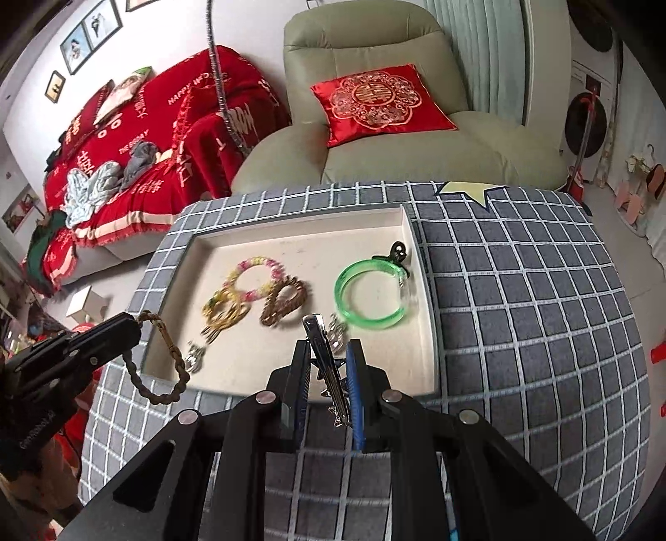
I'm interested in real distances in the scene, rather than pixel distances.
The estimated distance from pixel column 296, row 261 to pixel column 149, row 328 is 0.231 metres.
A string stretched from pixel column 474, row 90 to pixel column 340, row 66 would measure 0.601 metres.
From the lens, pixel column 474, row 90 is about 0.746 metres away.
The range from the camera to pixel column 301, row 480 is 0.164 metres.
The estimated distance from pixel column 262, row 325 to pixel column 301, row 480 is 0.156 metres.
The range from the camera to pixel column 262, row 325 is 0.256 metres.
Between pixel column 272, row 123 and pixel column 296, row 261, the one that comes first in depth is pixel column 296, row 261.
In terms of distance to the camera, between pixel column 340, row 66 and pixel column 149, row 328 the larger belongs to pixel column 340, row 66.
